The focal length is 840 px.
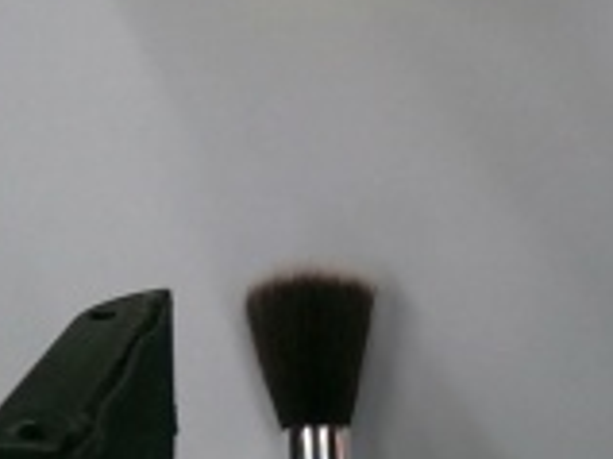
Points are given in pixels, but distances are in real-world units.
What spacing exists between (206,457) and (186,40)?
0.095 meters

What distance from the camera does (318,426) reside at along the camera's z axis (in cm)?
15.4

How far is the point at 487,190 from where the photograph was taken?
0.182 meters

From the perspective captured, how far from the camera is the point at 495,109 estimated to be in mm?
188

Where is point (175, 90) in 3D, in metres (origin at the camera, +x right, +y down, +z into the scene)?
(-0.030, -0.031, 0.194)

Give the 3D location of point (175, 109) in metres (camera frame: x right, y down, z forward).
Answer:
(-0.029, -0.027, 0.192)

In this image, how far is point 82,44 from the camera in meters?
0.199

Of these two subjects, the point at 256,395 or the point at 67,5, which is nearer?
the point at 256,395

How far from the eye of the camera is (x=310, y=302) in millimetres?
157

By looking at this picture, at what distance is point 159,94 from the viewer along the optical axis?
0.194m

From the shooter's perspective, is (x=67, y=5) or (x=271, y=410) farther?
(x=67, y=5)

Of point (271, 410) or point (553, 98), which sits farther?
point (553, 98)

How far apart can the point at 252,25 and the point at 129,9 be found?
0.030 metres

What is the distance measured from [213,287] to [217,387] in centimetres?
2.1

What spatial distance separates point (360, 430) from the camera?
0.545 ft

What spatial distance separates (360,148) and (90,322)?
10.5 centimetres

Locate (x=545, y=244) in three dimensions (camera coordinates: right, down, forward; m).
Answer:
(0.051, 0.003, 0.177)

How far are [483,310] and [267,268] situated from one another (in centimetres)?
4.6

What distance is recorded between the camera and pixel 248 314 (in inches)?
6.51

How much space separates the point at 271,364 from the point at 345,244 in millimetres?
35

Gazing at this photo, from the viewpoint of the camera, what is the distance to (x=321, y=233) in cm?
18.0
